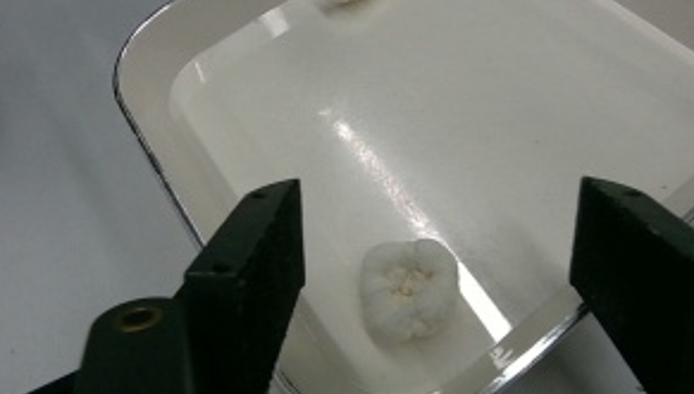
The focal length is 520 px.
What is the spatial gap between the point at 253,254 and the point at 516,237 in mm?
76

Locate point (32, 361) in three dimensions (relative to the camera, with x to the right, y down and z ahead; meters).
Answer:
(-0.080, 0.042, 0.140)

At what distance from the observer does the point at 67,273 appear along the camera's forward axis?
0.15 m

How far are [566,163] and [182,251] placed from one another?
4.20 inches

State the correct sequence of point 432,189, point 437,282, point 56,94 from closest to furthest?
point 437,282
point 432,189
point 56,94

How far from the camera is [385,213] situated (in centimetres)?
13.7

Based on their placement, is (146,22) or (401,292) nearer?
(401,292)

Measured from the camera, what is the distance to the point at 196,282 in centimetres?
6.8

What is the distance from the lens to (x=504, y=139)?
0.459 feet

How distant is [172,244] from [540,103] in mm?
111

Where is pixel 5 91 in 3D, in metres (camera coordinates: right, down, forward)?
(-0.120, -0.037, 0.193)

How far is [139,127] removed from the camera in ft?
0.50

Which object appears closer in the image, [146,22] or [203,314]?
[203,314]

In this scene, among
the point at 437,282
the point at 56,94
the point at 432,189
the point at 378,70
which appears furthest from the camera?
the point at 56,94

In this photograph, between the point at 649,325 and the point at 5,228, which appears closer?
the point at 649,325

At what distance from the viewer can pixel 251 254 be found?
73 millimetres

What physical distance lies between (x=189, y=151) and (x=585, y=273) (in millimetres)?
118

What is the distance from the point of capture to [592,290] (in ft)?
0.29

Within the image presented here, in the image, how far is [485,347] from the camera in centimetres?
11.5

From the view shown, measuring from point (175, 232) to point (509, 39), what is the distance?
0.12m

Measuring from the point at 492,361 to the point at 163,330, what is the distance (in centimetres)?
7.0

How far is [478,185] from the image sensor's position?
0.14 m

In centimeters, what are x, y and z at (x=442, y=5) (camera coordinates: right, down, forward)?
(3.2, -6.4, 16.9)
